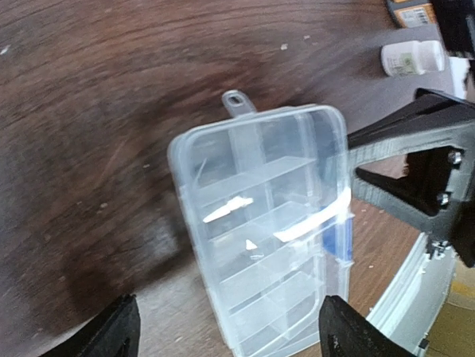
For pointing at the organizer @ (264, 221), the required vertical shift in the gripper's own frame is up.
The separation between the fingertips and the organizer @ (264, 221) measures 40 mm.
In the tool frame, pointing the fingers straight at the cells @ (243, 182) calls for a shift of 5 mm right and 42 mm up.
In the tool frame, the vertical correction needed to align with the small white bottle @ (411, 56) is 103 mm up.
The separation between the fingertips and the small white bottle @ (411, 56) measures 217 mm.
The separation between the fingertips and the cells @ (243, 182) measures 51 mm.
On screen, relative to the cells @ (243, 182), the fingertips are lower.
